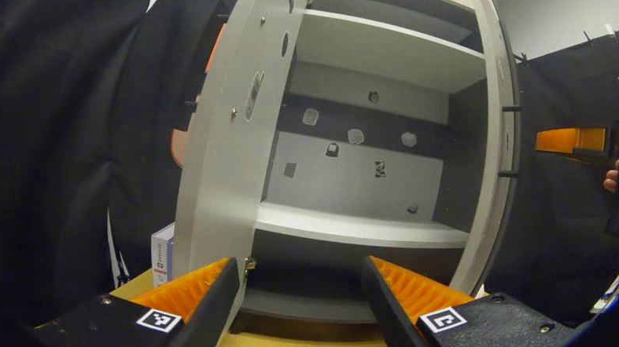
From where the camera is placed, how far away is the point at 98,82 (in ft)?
1.86

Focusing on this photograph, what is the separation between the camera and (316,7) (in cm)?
53.8

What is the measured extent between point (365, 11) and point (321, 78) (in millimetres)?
250

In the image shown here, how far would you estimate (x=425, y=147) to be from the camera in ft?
2.24

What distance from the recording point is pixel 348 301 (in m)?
0.49

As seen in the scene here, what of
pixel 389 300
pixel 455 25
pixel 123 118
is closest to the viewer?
pixel 389 300

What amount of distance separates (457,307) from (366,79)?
0.67 metres

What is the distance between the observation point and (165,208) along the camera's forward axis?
2.931 ft

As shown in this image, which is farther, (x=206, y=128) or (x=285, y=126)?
(x=285, y=126)

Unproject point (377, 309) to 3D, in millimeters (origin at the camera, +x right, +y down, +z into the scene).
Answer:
(36, 85, 114)

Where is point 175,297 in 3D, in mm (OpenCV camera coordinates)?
(-62, 70, 94)

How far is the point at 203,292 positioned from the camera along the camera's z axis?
10.6 cm

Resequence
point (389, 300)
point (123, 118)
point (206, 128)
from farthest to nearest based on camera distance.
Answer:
point (123, 118)
point (206, 128)
point (389, 300)

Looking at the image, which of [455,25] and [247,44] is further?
[455,25]

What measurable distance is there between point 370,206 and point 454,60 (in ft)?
1.63

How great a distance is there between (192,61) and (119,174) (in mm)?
575

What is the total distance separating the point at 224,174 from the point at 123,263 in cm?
100.0

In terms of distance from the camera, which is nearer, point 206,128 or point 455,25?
point 206,128

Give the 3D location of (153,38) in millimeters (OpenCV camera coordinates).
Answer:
(-653, -609, 750)

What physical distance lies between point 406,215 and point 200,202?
690 millimetres

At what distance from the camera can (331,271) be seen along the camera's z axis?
2.076ft

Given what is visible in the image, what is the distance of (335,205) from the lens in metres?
0.71

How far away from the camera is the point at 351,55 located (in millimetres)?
537
